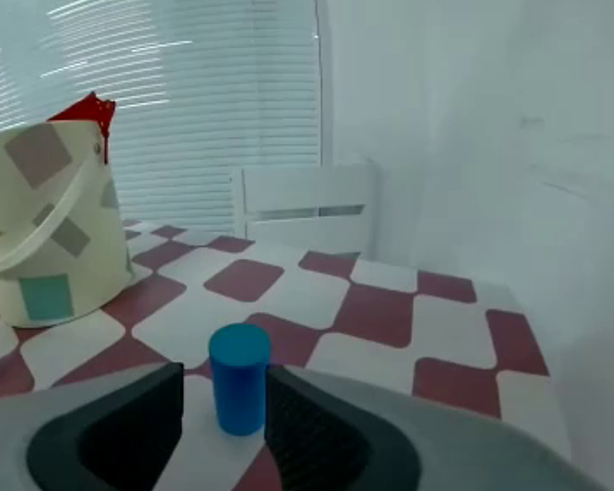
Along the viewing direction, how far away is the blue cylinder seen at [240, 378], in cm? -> That's 11.2 centimetres.
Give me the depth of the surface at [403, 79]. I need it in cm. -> Close to 60.9 centimetres.
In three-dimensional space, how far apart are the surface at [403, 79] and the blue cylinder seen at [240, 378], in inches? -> Straight line: 29.4 inches.
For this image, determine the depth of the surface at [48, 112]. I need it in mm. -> Roughly 431 millimetres.
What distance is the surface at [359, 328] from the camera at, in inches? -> Looks like 9.0 inches.
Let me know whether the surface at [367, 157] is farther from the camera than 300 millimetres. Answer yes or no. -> yes
